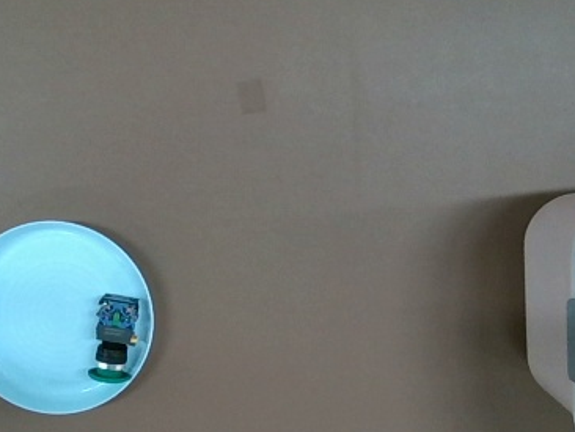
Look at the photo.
Tell me how far into the scene the surface at 128,68 sits, measured from the camera. Use a full sentence.

From the lens, the surface at 128,68 is about 55.5 cm away.

Find the depth of the surface at 303,178. Use a full sentence.

The z-distance from the camera to the surface at 303,178 is 57.9 cm.

How far is the surface at 545,46 located from the surface at 197,404? Use a full sentence.

A string stretched from the surface at 545,46 to the surface at 197,404 would measure 47.0 cm.

distance camera the surface at 271,263
Use a full sentence.

In this image, the depth of the surface at 271,263 is roughly 58.1 cm.

i need the depth for the surface at 223,388
Use a full sentence.

In camera coordinates, the surface at 223,388 has a depth of 58.3 cm.

please estimate depth for the surface at 11,230
Use a full sentence.

Seen from the camera, the surface at 11,230 lies at a depth of 52.7 cm.

What's the depth of the surface at 197,404 in this frame? Use a full sentence.

From the lens, the surface at 197,404 is about 58.1 cm away.

How far off is the surface at 128,68 from the surface at 223,388? Use a full sentence.

The segment joining the surface at 223,388 and the surface at 128,68 has a length of 31.7 cm.

